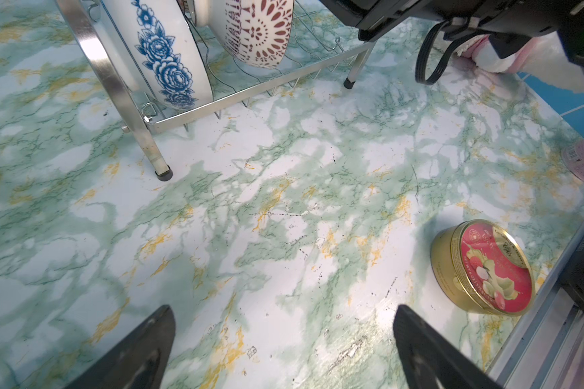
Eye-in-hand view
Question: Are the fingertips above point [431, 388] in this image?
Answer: yes

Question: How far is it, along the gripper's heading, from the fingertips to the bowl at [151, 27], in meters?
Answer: ~0.120 meters

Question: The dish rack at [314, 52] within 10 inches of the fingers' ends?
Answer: no

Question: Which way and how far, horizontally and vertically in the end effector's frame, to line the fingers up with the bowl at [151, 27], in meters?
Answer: 0.087 meters left; 0.111 meters up

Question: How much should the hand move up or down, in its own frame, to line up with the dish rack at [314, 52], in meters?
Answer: 0.110 meters up

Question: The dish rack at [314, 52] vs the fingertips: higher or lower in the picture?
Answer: higher

